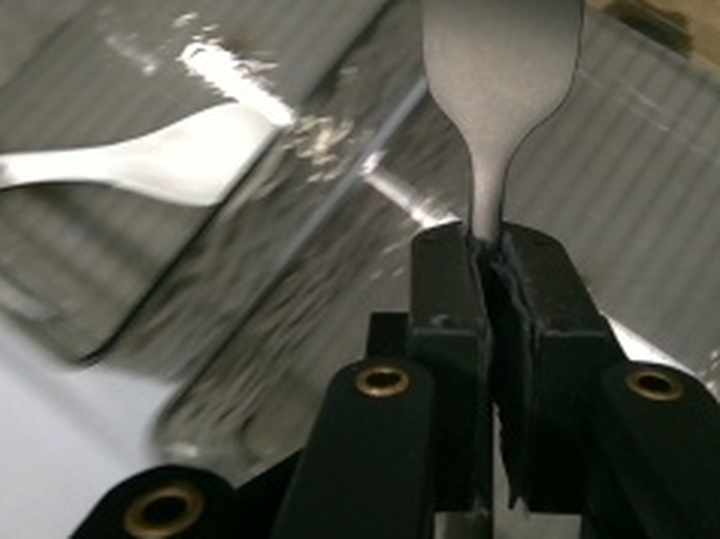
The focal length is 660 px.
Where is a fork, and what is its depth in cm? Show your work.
Position in the image: (500, 1)
Edges: (425, 56), (576, 56)
Size in pixels = 576 - 425 = 151 px
Physical size: about 2.0 cm
Distance = focal length * physical size / size in pixels = 660 * 2.0 / 151 = 8.7 cm
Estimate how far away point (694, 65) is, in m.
0.290
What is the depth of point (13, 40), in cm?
29.7
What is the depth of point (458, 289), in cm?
8.5
